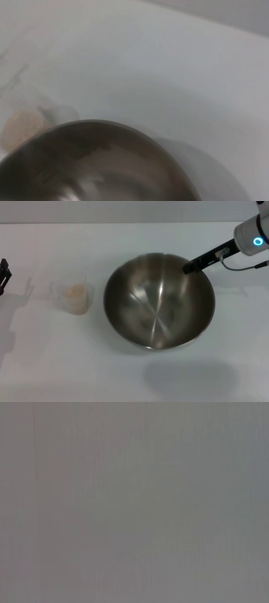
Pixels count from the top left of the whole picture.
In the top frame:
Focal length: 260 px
camera proximity the point at 178,27 vs the point at 180,121: The point at 180,121
the grain cup at pixel 23,122 z distance from camera: 0.382 m
the point at 155,79 depth: 0.361 m
